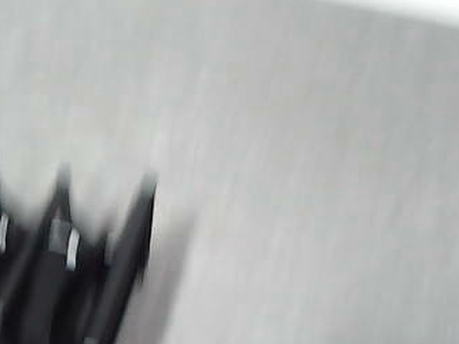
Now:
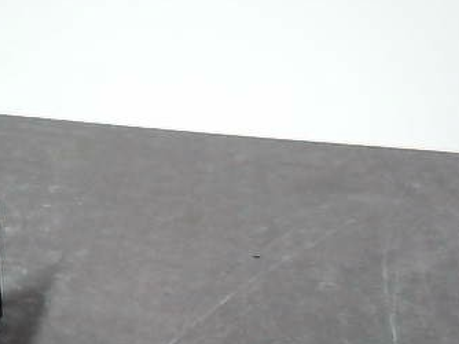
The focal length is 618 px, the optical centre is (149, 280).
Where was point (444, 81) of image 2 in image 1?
out of view
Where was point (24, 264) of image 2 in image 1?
[170, 196]
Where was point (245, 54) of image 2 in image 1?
out of view
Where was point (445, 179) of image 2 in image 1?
out of view
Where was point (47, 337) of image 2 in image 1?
[188, 293]
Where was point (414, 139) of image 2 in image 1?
out of view
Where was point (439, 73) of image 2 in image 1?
out of view
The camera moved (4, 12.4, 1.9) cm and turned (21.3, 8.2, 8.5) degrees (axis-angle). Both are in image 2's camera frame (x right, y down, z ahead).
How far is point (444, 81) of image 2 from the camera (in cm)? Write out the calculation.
Same point in image 1: out of view, so can't triangulate
Estimated depth ≈ 68.1 cm
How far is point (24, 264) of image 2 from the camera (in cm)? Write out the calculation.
Same point in image 1: (170, 196)
Lens distortion: small
Without the rotation = (170, 196) rotated by (-21.3, -8.2, -8.5) degrees = (85, 433)
Disparity in y = 433 − 264 = 169 px
Pixels from centre = 433 − 280 = 153 px
Depth = (focal length × move down − pixels from centre × move ahead) / disparity = (618 × 12.4 − 153 × 1.9) / 169 = (7663.2 − 290.7) / 169 = 7372.5 / 169 = 43.6 cm
